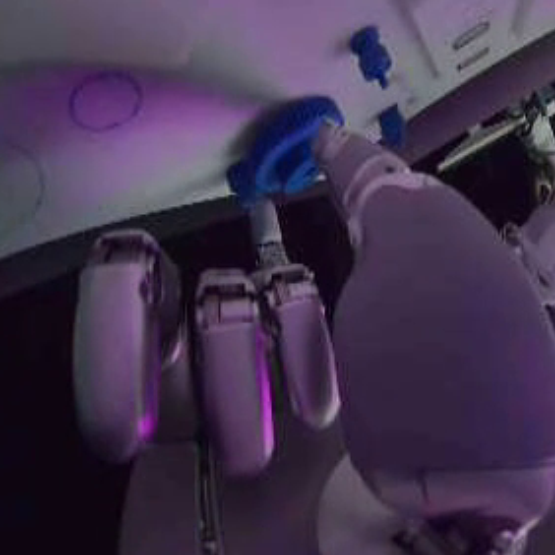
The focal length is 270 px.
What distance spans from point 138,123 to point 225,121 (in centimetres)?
4.0

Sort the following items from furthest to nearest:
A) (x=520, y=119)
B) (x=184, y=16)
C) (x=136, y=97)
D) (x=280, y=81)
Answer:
(x=520, y=119) > (x=280, y=81) > (x=136, y=97) > (x=184, y=16)

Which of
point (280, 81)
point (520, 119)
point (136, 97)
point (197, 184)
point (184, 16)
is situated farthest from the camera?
point (520, 119)

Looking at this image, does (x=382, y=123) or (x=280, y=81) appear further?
(x=382, y=123)

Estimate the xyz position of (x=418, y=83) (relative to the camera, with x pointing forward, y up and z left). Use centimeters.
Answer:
(14.7, 11.0, -9.5)

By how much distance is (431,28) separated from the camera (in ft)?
0.267

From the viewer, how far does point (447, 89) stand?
0.569 feet

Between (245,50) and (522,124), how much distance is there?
159.8 centimetres

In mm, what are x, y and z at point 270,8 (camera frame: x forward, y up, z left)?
(63, 63, 6)

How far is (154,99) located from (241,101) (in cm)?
3.8

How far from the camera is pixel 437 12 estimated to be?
71 mm

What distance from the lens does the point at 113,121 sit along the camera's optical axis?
7.8 centimetres

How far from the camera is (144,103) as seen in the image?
3.12 inches

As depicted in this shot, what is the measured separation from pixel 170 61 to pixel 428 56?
138mm

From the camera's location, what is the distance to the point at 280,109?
124 millimetres

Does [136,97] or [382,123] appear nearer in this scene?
[136,97]

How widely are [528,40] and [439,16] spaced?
0.501ft

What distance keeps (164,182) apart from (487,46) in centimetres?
21.2

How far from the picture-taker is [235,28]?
2.62 inches

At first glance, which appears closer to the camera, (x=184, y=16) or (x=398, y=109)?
(x=184, y=16)

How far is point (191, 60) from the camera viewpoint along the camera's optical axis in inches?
2.83

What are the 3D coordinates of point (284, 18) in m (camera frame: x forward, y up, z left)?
(0.069, 0.066, 0.001)

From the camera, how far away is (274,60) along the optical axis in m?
0.088
